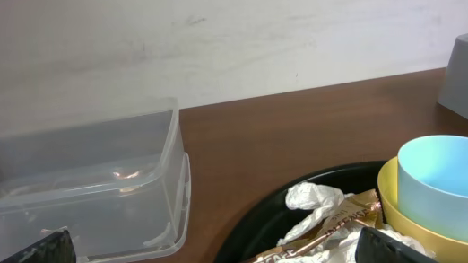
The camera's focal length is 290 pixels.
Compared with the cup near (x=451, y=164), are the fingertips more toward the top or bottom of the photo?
Bottom.
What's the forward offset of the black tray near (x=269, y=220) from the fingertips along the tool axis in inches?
6.9 inches.
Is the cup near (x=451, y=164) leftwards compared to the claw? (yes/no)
No.
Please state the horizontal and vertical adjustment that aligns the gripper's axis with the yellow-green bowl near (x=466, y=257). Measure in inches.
Right: 7.2 inches, down: 3.8 inches.
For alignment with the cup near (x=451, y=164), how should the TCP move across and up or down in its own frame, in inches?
Right: 8.0 inches, down: 2.2 inches.
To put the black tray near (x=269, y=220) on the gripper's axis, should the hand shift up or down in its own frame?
Down.
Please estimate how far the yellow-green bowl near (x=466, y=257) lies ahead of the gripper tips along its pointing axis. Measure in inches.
3.3 inches.
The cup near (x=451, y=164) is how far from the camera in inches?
9.8 inches.
